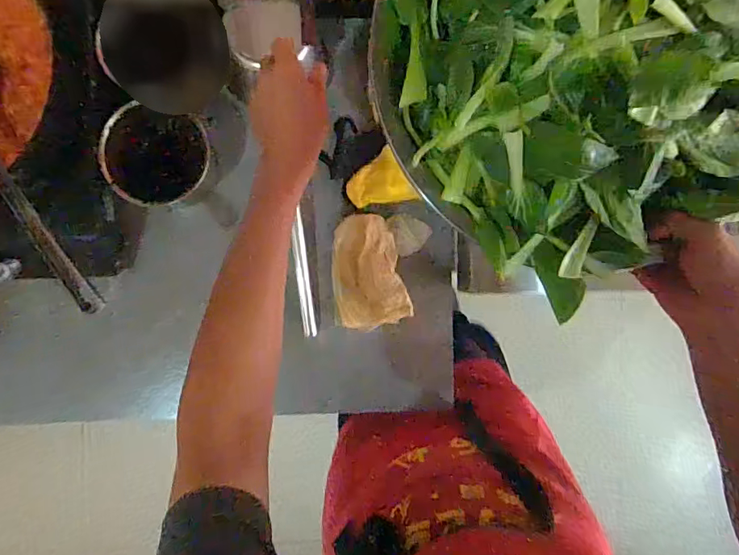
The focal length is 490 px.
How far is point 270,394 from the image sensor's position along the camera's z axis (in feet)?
1.35

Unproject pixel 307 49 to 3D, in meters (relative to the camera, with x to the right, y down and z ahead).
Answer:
(-0.081, -0.300, 0.648)

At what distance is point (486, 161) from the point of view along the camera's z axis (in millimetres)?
384

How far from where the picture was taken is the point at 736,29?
1.176 ft

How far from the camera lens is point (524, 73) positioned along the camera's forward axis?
0.35m

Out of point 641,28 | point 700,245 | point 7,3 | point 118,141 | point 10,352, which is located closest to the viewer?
point 641,28

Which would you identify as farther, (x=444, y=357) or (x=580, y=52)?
(x=444, y=357)

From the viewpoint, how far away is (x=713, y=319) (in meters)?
0.39

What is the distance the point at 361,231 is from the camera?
28.15 inches

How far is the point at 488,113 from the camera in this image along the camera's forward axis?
0.37 meters

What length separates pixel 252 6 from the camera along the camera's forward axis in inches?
24.82

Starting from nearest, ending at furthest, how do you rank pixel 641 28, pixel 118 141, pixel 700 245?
1. pixel 641 28
2. pixel 700 245
3. pixel 118 141

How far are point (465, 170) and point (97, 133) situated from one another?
1.671 ft

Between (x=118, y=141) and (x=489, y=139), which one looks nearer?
(x=489, y=139)

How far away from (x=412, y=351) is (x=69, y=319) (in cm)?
55.1

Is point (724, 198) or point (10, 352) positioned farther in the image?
point (10, 352)

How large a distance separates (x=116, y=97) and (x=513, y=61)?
537mm

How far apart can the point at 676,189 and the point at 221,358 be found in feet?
1.30

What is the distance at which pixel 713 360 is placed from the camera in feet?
1.30

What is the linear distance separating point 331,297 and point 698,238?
0.48 m

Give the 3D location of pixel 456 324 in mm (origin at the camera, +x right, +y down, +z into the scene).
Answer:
(135, 74, 767)

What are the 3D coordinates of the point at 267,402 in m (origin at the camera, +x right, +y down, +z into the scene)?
(-0.085, 0.104, 0.408)

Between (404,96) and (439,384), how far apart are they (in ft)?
1.60
